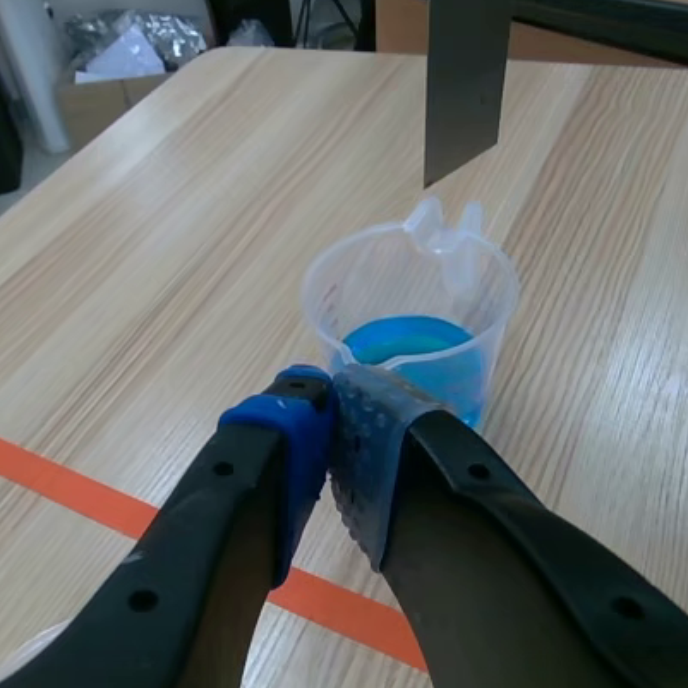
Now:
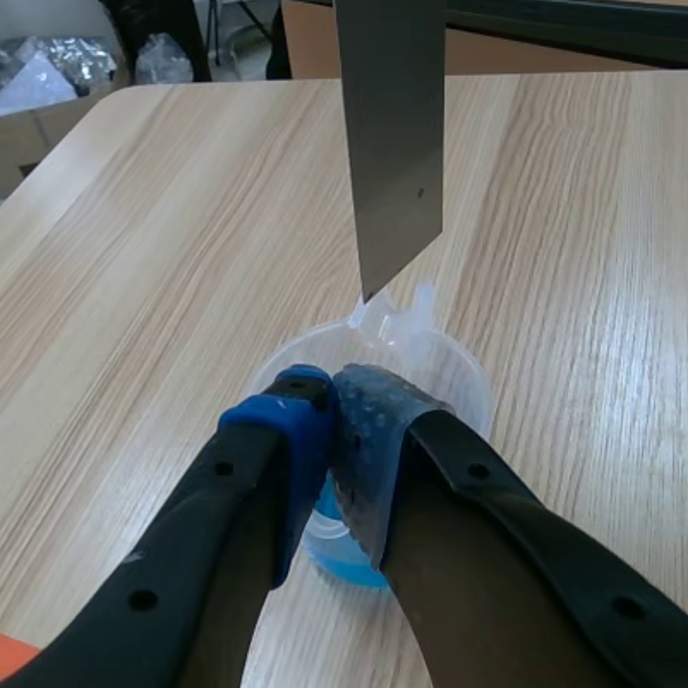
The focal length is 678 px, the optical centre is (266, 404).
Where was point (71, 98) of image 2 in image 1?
[159, 72]
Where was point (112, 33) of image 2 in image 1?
[206, 14]
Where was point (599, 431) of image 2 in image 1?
[615, 363]
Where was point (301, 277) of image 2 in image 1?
[363, 217]
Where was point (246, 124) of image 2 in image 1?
[330, 87]
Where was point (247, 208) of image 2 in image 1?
[322, 157]
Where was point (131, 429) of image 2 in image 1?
[196, 324]
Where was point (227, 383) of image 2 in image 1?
[286, 296]
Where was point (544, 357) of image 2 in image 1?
[575, 301]
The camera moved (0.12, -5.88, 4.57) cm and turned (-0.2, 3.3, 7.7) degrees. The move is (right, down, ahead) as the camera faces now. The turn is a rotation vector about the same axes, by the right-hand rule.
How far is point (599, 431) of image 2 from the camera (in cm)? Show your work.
Same point in image 1: (615, 363)
Lens distortion: small
Without the rotation = (615, 363) rotated by (0.2, -3.3, -7.7) degrees = (559, 319)
Shift in y = 319 - 431 = -112 px
Pixels from centre = 319 - 404 = -85 px
Depth = (focal length × move down - pixels from centre × move ahead) / shift = (678 × (-5.88) - (-85) × 4.57) / (-112) = (-3986.64 - (-388.45)) / (-112) = -3598.19 / (-112) = 32.1 cm
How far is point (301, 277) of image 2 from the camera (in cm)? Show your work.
Same point in image 1: (363, 217)
Lens distortion: small
Without the rotation = (363, 217) rotated by (0.2, -3.3, -7.7) degrees = (298, 207)
Shift in y = 207 - 277 = -70 px
Pixels from centre = 207 - 404 = -197 px
Depth = (focal length × move down - pixels from centre × move ahead) / shift = (678 × (-5.88) - (-197) × 4.57) / (-70) = (-3986.64 - (-900.29)) / (-70) = -3086.35 / (-70) = 44.1 cm
